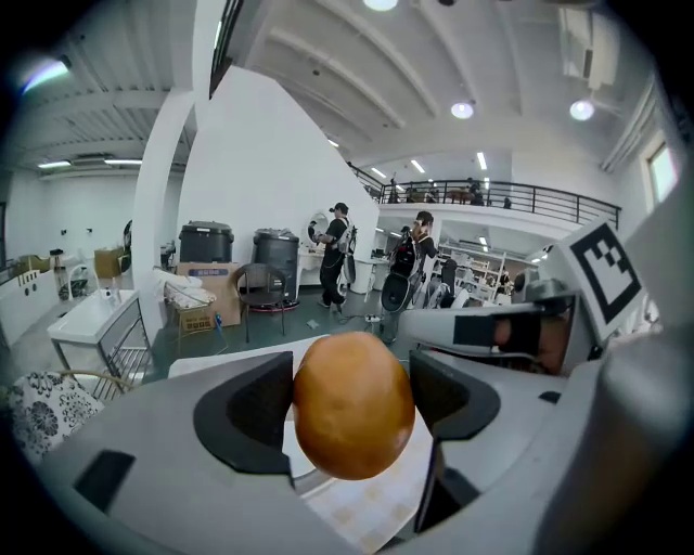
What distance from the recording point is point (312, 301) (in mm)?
2590

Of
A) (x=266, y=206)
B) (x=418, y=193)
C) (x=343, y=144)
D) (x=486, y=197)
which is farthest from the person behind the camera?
(x=343, y=144)

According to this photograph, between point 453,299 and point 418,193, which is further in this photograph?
point 418,193

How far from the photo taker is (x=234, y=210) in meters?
1.899

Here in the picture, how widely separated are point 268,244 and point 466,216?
190.61 inches

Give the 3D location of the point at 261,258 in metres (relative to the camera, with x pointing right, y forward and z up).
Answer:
(-1.027, 1.780, 0.205)

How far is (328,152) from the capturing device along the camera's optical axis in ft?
8.470

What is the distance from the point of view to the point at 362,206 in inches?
139.90

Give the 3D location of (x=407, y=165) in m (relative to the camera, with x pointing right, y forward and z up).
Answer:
(2.688, 6.576, 5.187)

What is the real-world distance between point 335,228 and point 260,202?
1.186 m

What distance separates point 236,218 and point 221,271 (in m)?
1.033

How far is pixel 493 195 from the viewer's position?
370.3cm

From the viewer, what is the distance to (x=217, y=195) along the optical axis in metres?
1.681

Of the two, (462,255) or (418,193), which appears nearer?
(462,255)

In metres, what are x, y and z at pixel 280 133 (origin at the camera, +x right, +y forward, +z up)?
(-1.060, 1.927, 2.181)

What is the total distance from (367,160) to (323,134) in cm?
510.8

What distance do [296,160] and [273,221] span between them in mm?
1071

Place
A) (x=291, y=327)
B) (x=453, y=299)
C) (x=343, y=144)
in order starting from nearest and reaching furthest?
(x=453, y=299), (x=291, y=327), (x=343, y=144)

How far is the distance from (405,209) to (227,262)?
208.41 inches

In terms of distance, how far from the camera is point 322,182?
8.884ft

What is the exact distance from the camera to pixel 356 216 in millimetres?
3489

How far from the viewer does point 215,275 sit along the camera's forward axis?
1298 millimetres

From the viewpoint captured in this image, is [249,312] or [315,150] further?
[315,150]
